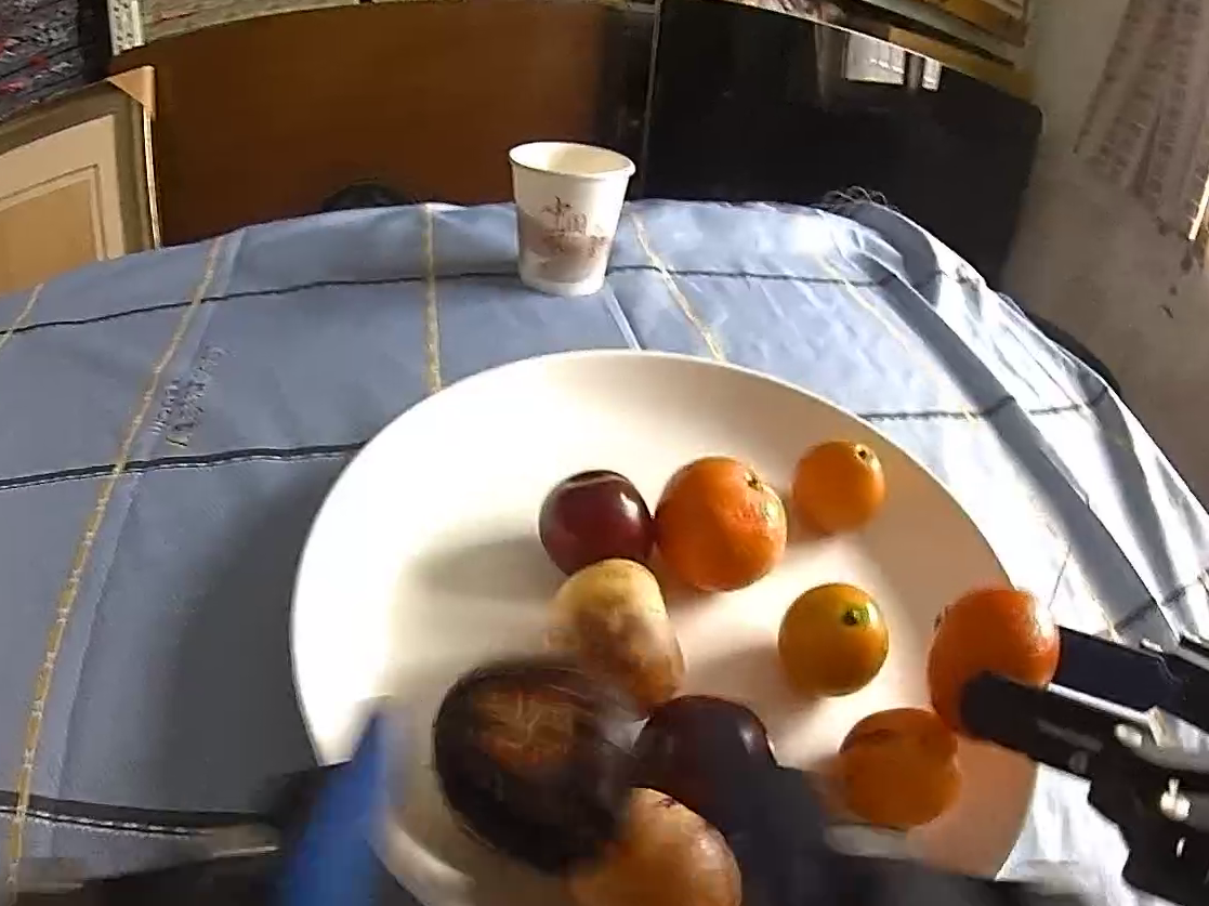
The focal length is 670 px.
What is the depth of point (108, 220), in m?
0.850
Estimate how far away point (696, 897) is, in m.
0.129
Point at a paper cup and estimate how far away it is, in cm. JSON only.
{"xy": [568, 189], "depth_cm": 33.6}
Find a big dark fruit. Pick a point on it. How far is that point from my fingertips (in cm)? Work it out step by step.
Where the fingertips would meet: at (549, 723), depth ≈ 13.1 cm
Big dark fruit: at (592, 516), depth ≈ 21.2 cm
Forward = object depth − fingertip depth = 21.2 − 13.1 = 8.1 cm
Right of the fingertips ≈ 1.4 cm
Down from the fingertips ≈ -4.5 cm
Distance = √(forward² + right² + down²) = √(8.1² + 1.4² + (-4.5)²) = 9.4 cm
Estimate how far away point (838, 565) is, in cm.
25.4
